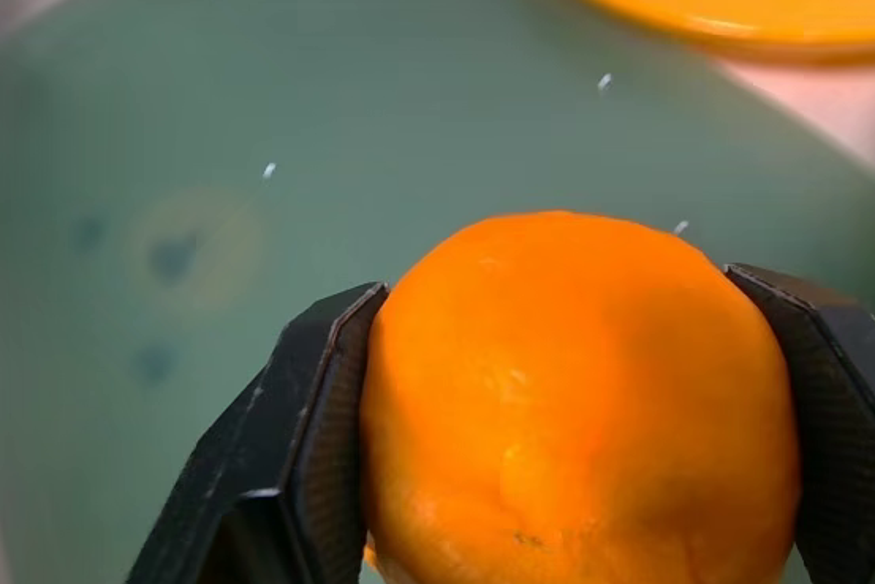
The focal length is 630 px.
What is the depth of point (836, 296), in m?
0.078
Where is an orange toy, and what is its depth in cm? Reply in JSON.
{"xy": [583, 456], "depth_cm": 6.4}
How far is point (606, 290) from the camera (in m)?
0.074
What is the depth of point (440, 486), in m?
0.067
